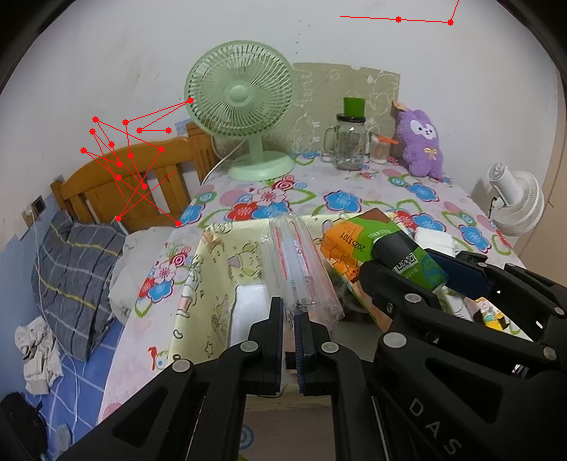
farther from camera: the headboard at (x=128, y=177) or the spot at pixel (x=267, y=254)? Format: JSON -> {"estimate": "headboard at (x=128, y=177)"}
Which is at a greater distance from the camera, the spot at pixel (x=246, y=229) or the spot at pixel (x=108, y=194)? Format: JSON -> {"estimate": "spot at pixel (x=108, y=194)"}
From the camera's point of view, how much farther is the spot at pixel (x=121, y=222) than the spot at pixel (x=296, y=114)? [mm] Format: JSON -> {"estimate_mm": 204}
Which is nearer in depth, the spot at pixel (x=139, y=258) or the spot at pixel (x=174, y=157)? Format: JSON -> {"estimate": "spot at pixel (x=139, y=258)"}
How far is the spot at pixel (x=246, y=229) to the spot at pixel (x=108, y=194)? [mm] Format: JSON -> {"estimate_mm": 848}
